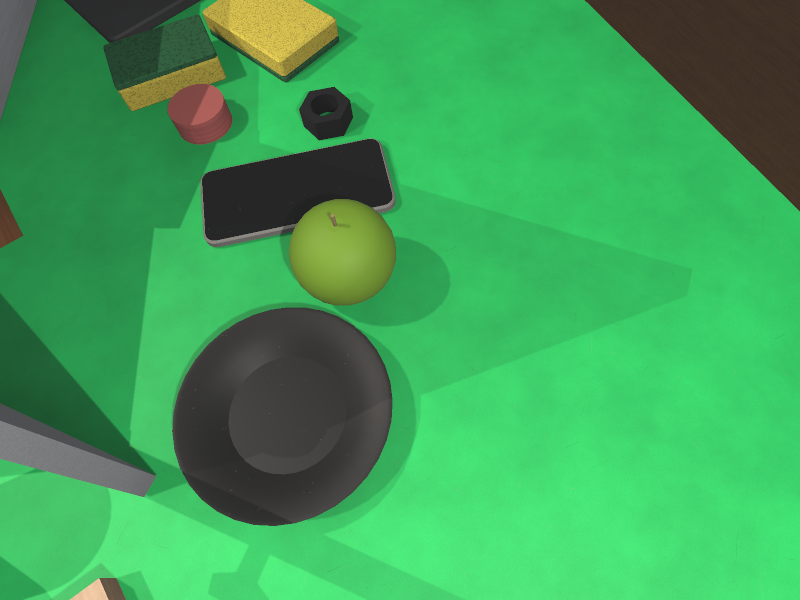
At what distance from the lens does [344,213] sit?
35.9 cm

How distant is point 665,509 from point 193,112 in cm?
46.4

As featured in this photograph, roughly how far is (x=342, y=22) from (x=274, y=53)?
94 millimetres

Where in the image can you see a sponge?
[274, 32]

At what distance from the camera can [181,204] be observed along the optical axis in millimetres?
455

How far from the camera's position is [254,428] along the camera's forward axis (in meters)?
0.363

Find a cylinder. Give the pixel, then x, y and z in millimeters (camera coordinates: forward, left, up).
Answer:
(200, 113), at (468, 170, 159)

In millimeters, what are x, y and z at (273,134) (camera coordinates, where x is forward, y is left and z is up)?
(484, 112, 146)

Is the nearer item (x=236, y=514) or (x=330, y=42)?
(x=236, y=514)

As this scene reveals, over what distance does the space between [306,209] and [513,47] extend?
0.847 ft

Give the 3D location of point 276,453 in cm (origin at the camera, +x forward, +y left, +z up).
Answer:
(35.4, 8.0, -9.9)

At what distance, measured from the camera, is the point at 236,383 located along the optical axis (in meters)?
0.376

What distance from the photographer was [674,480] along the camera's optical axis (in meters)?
0.337

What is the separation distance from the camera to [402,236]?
0.428m

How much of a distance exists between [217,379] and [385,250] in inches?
5.65

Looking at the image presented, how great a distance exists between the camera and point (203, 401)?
0.364 m

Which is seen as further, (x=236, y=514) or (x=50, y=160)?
(x=50, y=160)

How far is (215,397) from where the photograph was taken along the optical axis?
1.207 ft

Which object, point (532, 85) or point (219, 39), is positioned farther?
point (219, 39)
